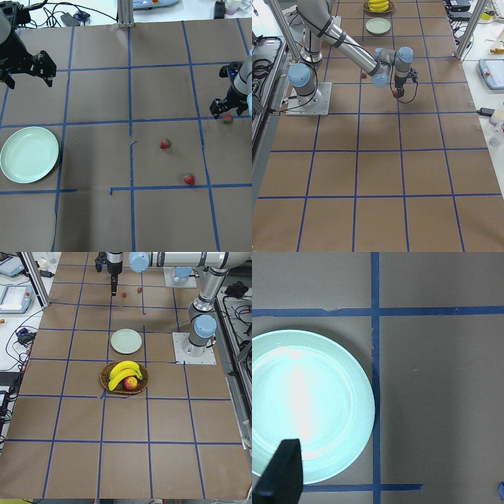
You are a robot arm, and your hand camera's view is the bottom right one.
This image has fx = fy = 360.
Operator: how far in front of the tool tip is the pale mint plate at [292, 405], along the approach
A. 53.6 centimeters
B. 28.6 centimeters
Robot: B
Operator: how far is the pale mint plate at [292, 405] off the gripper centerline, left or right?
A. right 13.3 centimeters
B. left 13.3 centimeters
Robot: B
